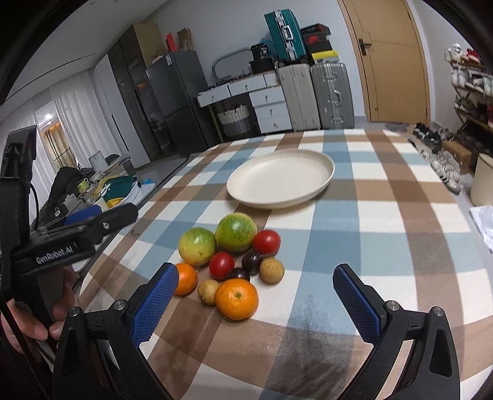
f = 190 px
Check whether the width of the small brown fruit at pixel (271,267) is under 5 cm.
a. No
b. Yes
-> b
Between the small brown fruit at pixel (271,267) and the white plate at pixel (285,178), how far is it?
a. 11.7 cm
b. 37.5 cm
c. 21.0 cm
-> c
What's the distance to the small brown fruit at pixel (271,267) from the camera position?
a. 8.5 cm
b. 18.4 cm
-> b
